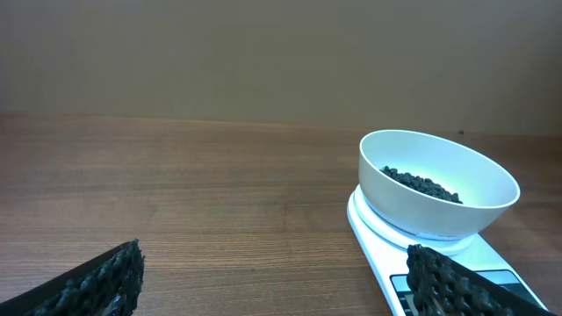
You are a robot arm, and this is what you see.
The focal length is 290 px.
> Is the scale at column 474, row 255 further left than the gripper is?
Nope.
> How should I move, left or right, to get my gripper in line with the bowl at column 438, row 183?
The bowl at column 438, row 183? right.
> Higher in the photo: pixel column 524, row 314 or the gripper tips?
The gripper tips are higher in the photo.
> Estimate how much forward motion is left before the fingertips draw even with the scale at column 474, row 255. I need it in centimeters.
Roughly 16.1 cm.
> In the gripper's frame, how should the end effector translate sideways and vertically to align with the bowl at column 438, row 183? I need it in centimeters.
Aligning the claw with the bowl at column 438, row 183 in the tool frame takes 21.4 cm to the right and 12.9 cm down.
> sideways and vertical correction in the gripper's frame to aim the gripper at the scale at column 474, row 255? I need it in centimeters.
It's 21.1 cm to the right and 16.0 cm down in the gripper's frame.
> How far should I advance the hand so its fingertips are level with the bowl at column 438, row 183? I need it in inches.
The bowl at column 438, row 183: 10.3 in.
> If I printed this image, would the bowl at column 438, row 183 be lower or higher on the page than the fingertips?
The bowl at column 438, row 183 is higher in the image.
